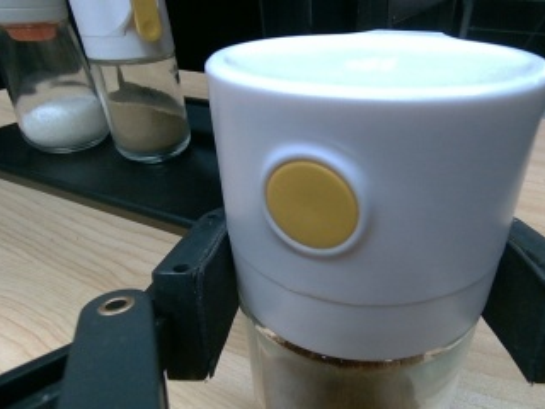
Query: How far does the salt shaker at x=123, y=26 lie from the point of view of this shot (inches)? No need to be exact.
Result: 9
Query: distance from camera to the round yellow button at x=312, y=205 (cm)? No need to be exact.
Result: 4
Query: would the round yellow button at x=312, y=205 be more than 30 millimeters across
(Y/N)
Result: N.
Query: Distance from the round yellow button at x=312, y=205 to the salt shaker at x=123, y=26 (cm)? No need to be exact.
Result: 26
